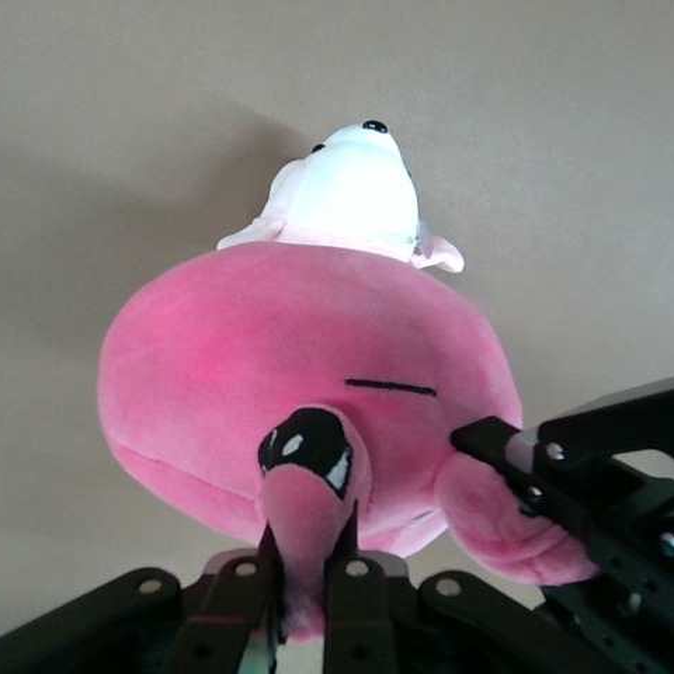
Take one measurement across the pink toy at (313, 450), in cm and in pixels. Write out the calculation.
Actual span ≈ 13.3 cm
Edge pixels: (179, 507), (507, 368)
Span in the image = √((507 − 179)² + (507 − 368)²) = 356 px
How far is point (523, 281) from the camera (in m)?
0.545
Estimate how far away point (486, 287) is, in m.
0.537
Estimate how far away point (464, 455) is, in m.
0.181
